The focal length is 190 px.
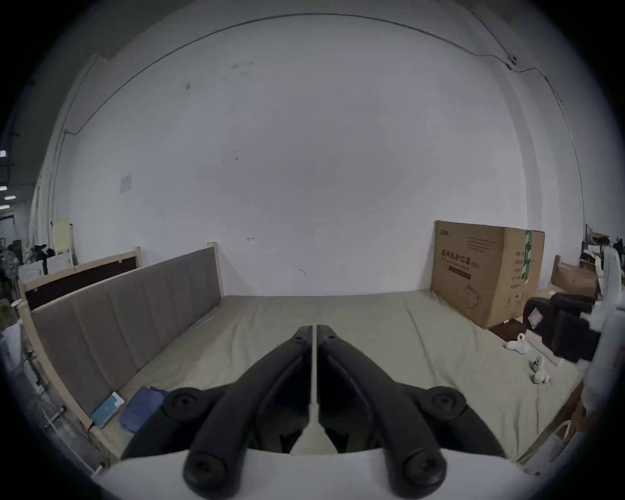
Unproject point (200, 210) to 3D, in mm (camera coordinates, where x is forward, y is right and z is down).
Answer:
(1129, -788, -284)

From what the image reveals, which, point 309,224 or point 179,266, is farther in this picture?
point 309,224

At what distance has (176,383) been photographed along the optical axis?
39.6cm

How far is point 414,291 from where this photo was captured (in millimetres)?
1145

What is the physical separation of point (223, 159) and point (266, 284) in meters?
0.91

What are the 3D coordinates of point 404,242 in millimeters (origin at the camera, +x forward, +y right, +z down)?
(1124, 605, -58)

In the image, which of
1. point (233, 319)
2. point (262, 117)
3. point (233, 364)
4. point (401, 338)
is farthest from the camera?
point (262, 117)

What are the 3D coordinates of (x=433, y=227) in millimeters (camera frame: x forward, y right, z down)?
(1097, 827, -164)

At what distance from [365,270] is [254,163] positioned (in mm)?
991

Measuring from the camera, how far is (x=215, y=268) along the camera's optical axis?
110.5 cm

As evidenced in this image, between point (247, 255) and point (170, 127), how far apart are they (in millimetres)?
1301

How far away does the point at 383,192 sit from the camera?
1.07m

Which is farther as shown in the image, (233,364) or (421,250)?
(421,250)

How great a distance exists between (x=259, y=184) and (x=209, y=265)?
1.962 feet

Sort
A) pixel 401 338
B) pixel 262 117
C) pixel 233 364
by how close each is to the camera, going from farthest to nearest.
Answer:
pixel 262 117, pixel 401 338, pixel 233 364

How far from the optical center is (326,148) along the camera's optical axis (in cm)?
103.9

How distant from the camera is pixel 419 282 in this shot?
1165mm

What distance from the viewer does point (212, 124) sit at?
39.91 inches

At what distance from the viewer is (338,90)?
3.100 feet

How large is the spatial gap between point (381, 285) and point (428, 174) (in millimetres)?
834

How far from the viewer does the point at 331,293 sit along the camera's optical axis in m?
1.20

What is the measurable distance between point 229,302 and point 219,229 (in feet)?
1.60

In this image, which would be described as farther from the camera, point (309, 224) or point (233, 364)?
point (309, 224)
